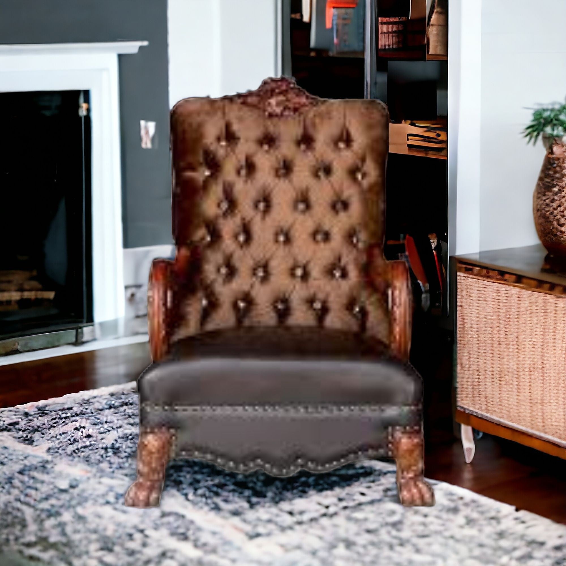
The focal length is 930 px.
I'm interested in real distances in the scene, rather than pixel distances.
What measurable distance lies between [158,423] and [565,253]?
132 cm

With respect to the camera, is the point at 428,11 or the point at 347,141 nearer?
the point at 347,141

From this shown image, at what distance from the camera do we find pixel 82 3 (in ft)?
14.4

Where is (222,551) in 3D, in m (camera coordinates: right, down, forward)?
(-0.15, 0.65, 2.26)

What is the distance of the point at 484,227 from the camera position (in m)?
3.46

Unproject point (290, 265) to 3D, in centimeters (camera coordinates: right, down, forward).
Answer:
(2, -6, 291)

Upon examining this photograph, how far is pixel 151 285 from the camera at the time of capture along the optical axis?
2672mm

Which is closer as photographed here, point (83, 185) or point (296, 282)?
point (296, 282)

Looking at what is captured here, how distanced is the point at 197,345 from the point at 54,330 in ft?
7.18

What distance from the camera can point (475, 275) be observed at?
286 cm

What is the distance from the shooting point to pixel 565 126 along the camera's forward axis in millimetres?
2814

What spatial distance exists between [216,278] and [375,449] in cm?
77

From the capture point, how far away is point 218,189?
291cm

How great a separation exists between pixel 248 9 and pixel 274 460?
3060 millimetres

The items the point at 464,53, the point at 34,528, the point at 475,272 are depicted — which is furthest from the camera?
the point at 464,53

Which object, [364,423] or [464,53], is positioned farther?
[464,53]

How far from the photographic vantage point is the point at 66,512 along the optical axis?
251 centimetres

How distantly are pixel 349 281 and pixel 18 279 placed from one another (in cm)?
218

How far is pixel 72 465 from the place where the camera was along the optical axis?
9.39 ft

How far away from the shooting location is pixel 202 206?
2.90 metres

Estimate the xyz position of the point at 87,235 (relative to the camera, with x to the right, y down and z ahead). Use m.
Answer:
(-0.98, -0.24, 4.63)

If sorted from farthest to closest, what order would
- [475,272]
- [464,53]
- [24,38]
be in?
[24,38] > [464,53] > [475,272]

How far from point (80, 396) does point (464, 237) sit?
159cm
